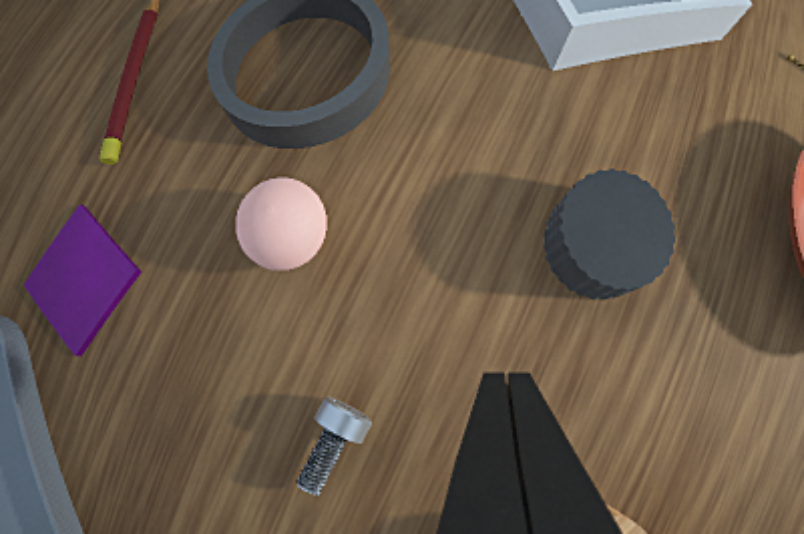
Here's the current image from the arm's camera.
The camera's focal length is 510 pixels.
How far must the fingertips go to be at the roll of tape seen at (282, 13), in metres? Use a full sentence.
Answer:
The roll of tape seen at (282, 13) lies roughly 0.233 metres from the fingertips.
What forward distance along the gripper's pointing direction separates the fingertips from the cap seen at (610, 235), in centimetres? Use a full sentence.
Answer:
To be level with the cap seen at (610, 235), the gripper must still advance 9.6 centimetres.
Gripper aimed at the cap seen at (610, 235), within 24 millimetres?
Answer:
no
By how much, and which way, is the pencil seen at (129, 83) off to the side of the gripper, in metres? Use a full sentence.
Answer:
I need to move sideways to line up with the pencil seen at (129, 83), and the move is 0.197 metres to the left.
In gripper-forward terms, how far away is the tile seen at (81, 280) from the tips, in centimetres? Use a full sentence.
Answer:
The fingertips would come level with the tile seen at (81, 280) after a forward move of 8.2 centimetres.
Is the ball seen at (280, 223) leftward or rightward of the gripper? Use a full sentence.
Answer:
For alignment with the ball seen at (280, 223), the direction of travel is left.
